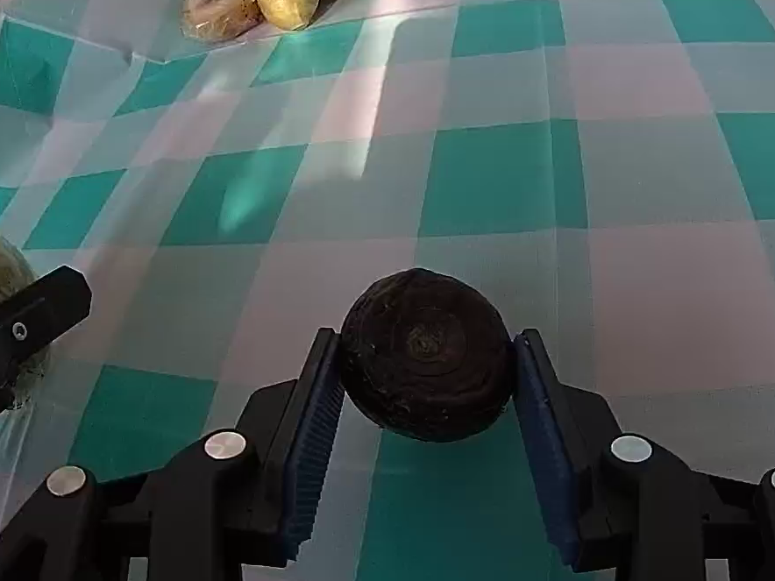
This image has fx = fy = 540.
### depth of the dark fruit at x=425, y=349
11.2 cm.

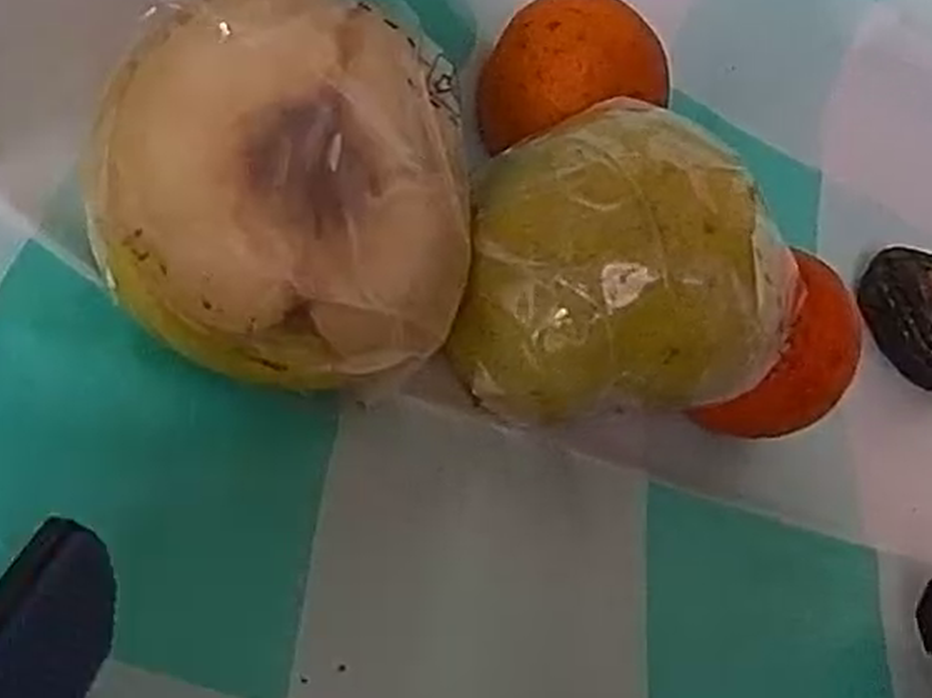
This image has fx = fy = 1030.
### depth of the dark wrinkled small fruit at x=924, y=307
23.4 cm.

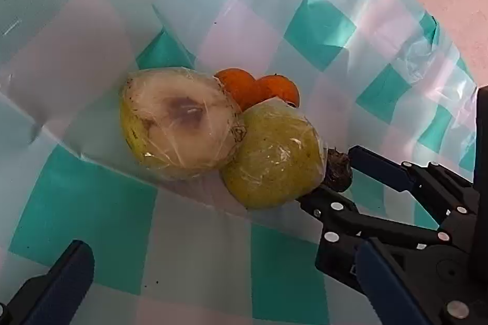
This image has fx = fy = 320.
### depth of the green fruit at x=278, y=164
16.5 cm.

